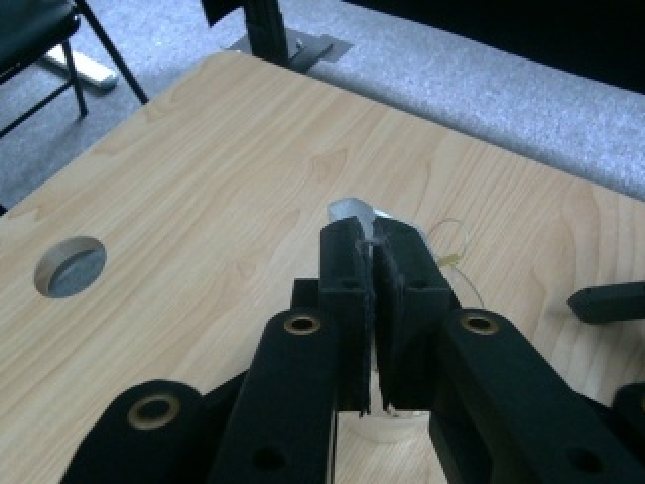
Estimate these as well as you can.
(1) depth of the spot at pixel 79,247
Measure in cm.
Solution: Somewhere near 30.9 cm.
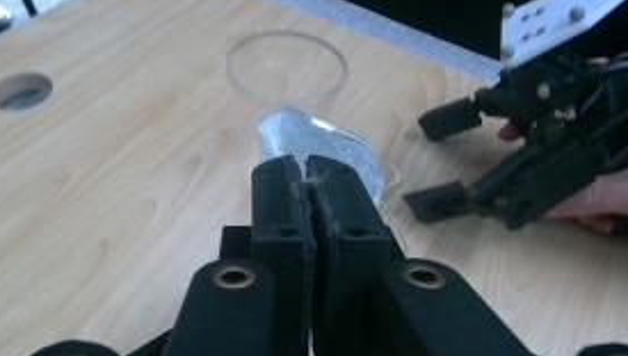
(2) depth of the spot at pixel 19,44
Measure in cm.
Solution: Somewhere near 42.1 cm.
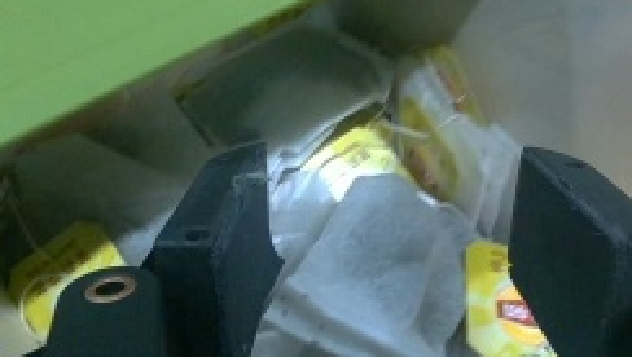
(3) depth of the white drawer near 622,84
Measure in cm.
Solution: Somewhere near 11.0 cm.
